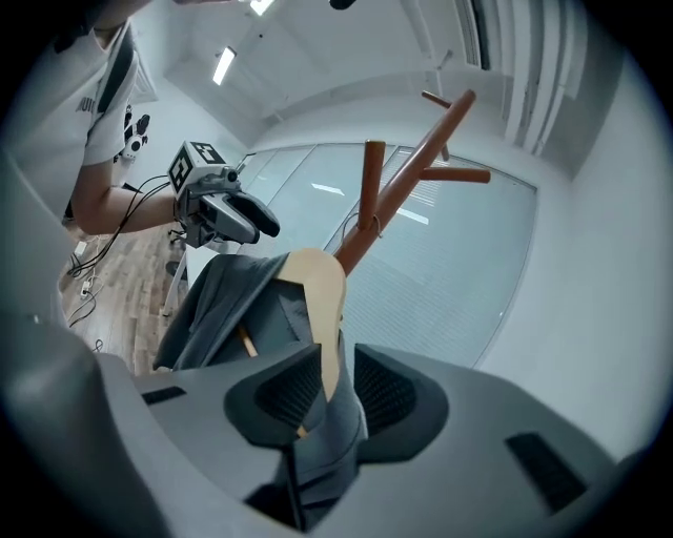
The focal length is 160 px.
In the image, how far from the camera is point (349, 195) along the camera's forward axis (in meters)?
1.014

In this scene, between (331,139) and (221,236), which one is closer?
(221,236)

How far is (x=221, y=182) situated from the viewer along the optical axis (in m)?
0.189

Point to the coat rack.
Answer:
(389, 211)

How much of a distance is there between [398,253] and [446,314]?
35.8 cm

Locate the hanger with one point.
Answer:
(315, 294)

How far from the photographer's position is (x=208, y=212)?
0.561ft

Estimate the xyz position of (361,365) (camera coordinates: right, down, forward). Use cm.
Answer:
(1.6, 6.5, 9.7)

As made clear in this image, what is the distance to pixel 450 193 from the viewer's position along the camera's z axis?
0.716 m

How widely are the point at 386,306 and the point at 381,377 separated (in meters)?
0.668

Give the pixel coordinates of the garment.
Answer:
(221,305)

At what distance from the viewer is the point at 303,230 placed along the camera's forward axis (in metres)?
1.093

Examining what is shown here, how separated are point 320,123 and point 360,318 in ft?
7.245

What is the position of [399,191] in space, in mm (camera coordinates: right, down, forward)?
(71, -88, 167)

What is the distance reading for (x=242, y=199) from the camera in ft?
0.714

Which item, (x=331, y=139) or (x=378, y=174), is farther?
(x=331, y=139)

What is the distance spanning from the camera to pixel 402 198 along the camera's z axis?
169 mm

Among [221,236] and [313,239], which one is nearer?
[221,236]

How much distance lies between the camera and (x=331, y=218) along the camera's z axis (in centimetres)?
101.7

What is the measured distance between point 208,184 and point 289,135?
2.430 m
